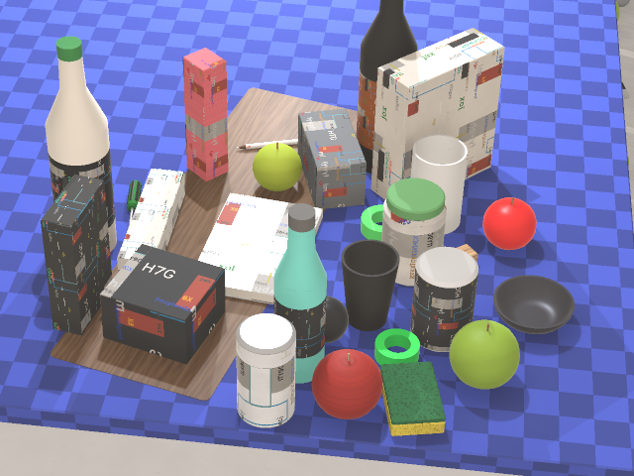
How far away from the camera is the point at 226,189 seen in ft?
6.684

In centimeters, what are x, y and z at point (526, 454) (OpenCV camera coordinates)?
(23.4, 24.2, 166.9)

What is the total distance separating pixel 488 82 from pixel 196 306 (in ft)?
1.729

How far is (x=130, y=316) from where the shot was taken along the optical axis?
175.8 centimetres

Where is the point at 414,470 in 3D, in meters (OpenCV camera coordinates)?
(0.190, 0.452, 2.901)

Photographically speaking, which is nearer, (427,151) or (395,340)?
(395,340)

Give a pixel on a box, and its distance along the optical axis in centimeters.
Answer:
(163, 303), 174.5 centimeters

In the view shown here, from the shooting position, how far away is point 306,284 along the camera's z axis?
1660 mm

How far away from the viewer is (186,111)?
6.603ft

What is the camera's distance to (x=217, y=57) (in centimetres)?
196.4

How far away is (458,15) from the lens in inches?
95.24

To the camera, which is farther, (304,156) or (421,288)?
(304,156)

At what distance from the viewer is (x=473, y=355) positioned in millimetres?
1703

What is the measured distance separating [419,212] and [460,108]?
0.225m

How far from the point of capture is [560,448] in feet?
5.503

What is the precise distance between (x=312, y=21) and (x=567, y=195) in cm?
57.2

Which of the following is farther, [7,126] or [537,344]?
[7,126]

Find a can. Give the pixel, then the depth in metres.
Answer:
(443, 296), 1.735 metres

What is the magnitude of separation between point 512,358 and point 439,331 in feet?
0.337
